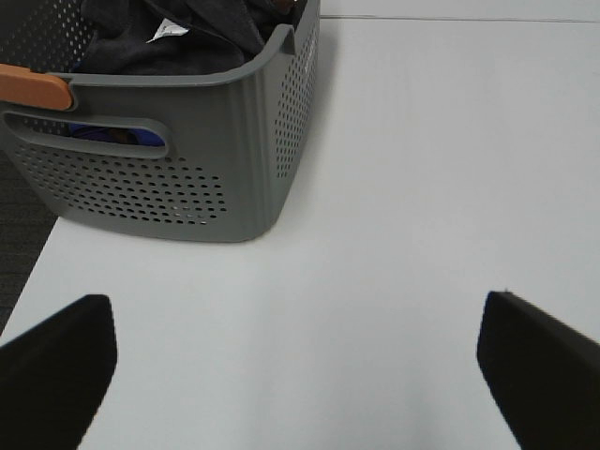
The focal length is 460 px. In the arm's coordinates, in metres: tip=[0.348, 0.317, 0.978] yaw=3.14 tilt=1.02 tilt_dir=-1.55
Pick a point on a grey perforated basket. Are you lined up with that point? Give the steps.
Grey perforated basket: pixel (239, 141)
Where the gripper would land if lowered vertically: below the image
Error right in the image ≈ -0.042 m
Error up in the image ≈ 0.185 m
Image right, in the arm's axes = (cos(yaw), sin(yaw)) = (cos(3.14), sin(3.14)) = (-1.000, 0.002)
Image up, in the arm's axes = (-sin(yaw), cos(yaw)) = (-0.002, -1.000)
Move = error right * image right + error up * image up = -0.042 * (-1.000, 0.002) + 0.185 * (-0.002, -1.000) = (0.042, -0.185) m
Goal = tip + move = (0.348, 0.317) + (0.042, -0.185) = (0.390, 0.132) m
Length of the move = sqrt(0.042^2 + (-0.185)^2) = 0.190 m
Lined up (within 0.02 m)? 0.190 >= 0.02, so no
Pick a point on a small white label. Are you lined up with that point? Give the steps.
Small white label: pixel (170, 28)
Where the gripper would land if lowered vertically: below the image
Error right in the image ≈ -0.127 m
Error up in the image ≈ 0.364 m
Image right, in the arm's axes = (cos(yaw), sin(yaw)) = (cos(3.14), sin(3.14)) = (-1.000, 0.002)
Image up, in the arm's axes = (-sin(yaw), cos(yaw)) = (-0.002, -1.000)
Move = error right * image right + error up * image up = -0.127 * (-1.000, 0.002) + 0.364 * (-0.002, -1.000) = (0.126, -0.364) m
Goal = tip + move = (0.348, 0.317) + (0.126, -0.364) = (0.474, -0.047) m
Length of the move = sqrt(0.126^2 + (-0.364)^2) = 0.385 m
Lined up (within 0.02 m)? 0.385 >= 0.02, so no
